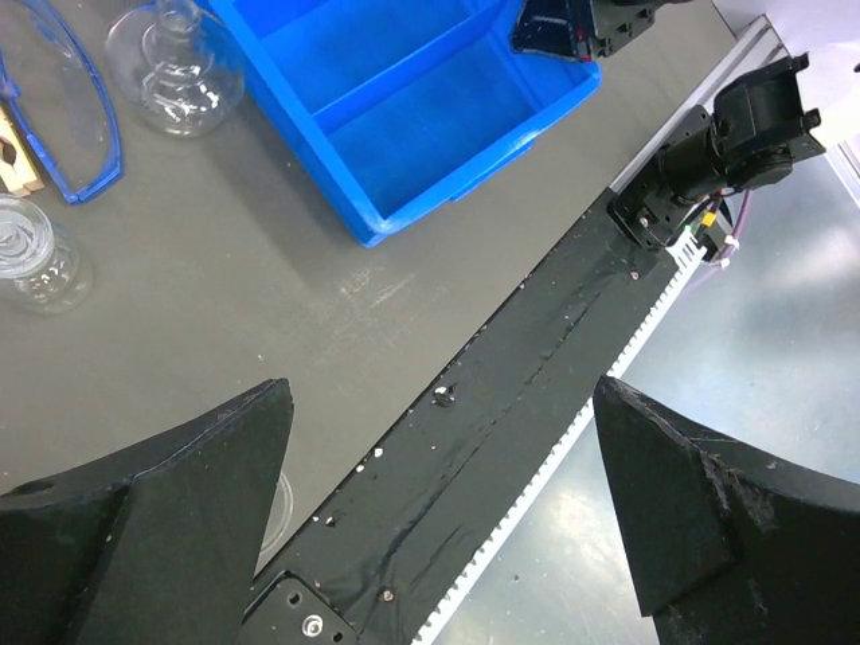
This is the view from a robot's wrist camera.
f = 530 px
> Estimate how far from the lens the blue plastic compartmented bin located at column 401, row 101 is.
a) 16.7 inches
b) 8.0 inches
a
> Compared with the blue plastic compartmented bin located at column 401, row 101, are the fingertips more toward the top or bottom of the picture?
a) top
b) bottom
b
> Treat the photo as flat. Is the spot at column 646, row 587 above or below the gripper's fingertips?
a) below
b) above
a
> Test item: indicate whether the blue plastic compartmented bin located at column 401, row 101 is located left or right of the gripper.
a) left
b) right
a
